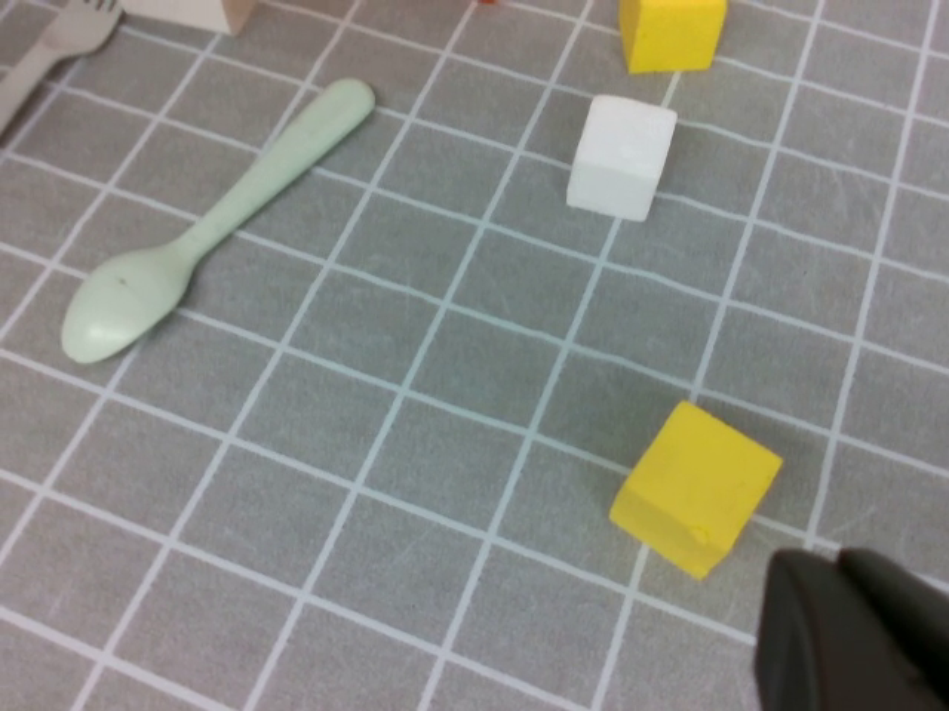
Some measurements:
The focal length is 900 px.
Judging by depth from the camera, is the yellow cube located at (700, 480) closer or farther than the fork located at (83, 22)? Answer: closer
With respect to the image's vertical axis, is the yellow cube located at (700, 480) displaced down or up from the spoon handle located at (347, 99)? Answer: down
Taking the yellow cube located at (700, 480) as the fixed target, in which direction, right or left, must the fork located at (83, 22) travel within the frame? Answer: right
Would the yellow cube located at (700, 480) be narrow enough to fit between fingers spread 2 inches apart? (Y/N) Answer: Y
